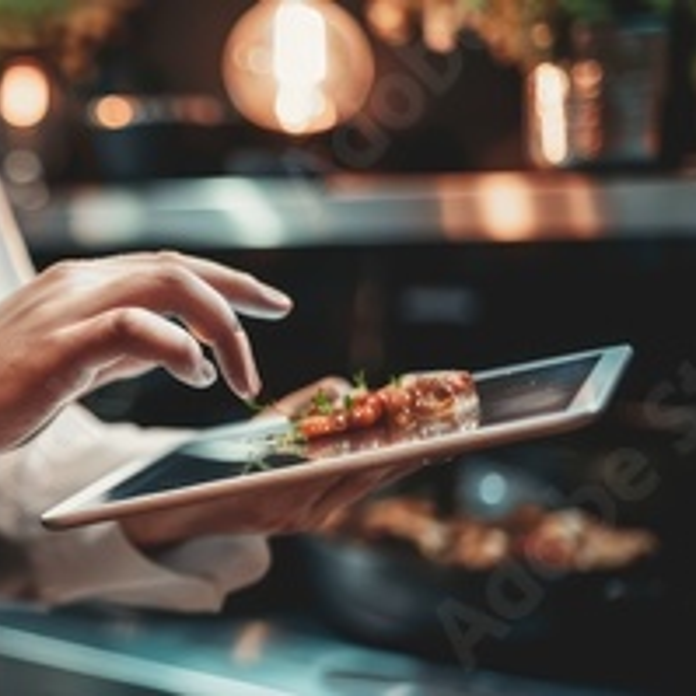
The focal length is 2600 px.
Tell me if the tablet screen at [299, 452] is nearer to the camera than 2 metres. yes
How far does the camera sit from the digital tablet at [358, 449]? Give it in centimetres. about 102.2 centimetres
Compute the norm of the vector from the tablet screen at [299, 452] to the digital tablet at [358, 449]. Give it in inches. about 1.6 inches
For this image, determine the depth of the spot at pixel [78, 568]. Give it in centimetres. about 136.2 centimetres
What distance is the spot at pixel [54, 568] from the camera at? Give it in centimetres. about 138.6 centimetres
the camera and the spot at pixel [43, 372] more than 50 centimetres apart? yes
